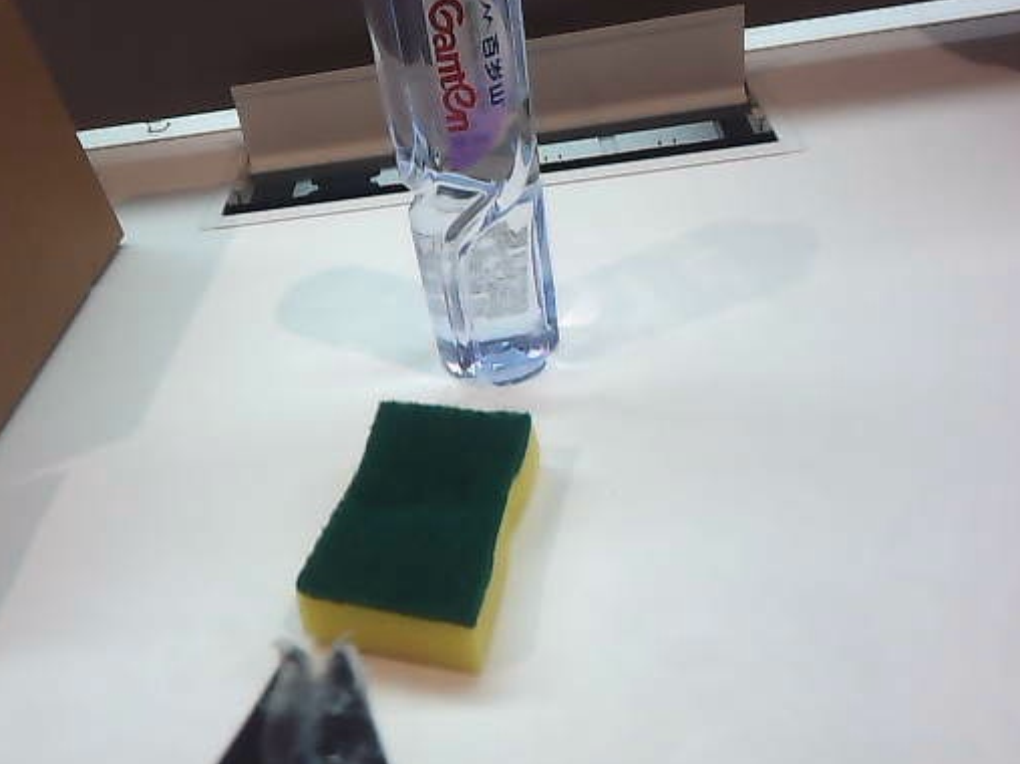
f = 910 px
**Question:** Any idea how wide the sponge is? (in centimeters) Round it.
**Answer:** 7

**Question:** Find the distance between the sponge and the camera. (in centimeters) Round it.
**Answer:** 34

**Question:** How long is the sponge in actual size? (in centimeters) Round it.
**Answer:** 10

